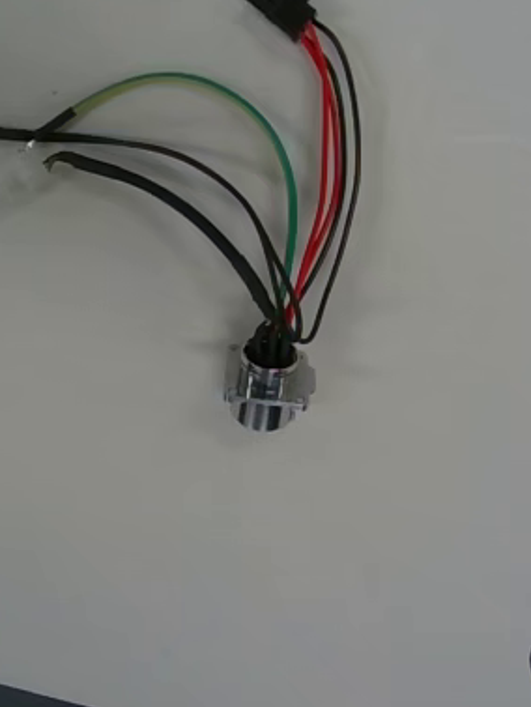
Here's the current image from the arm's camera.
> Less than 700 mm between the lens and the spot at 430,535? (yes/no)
Yes.
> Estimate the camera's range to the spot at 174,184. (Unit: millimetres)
283
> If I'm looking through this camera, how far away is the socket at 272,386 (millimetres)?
282
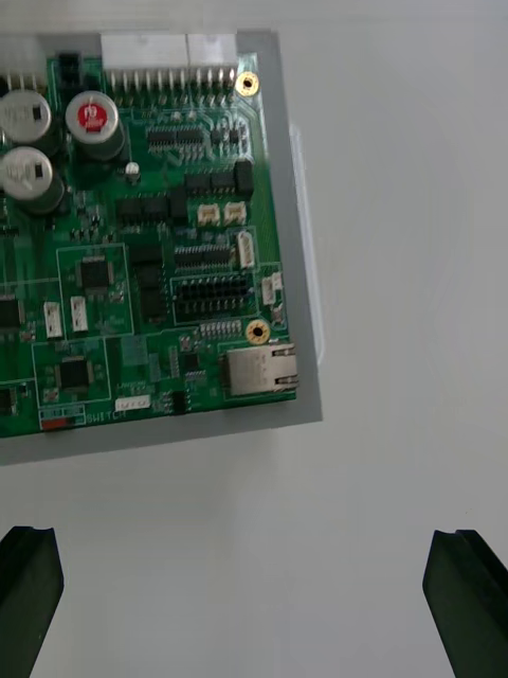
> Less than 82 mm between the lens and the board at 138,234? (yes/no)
No.
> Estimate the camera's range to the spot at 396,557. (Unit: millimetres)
302
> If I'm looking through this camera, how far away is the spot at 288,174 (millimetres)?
166
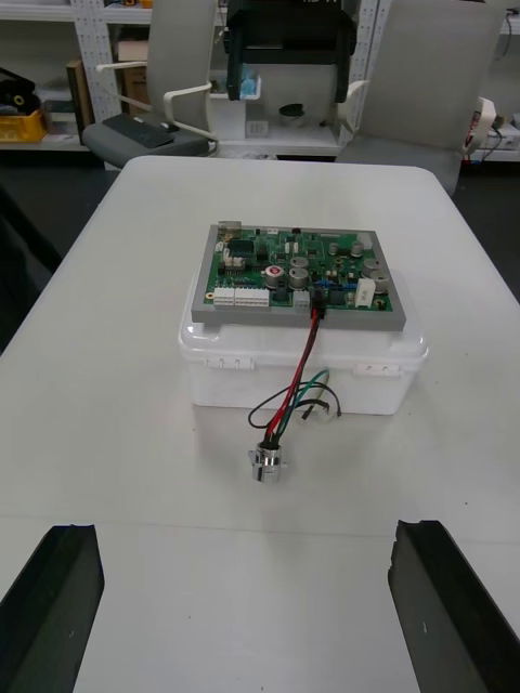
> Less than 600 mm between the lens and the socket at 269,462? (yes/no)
Yes.
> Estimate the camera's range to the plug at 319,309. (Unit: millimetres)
378
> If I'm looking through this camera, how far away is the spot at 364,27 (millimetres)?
2152
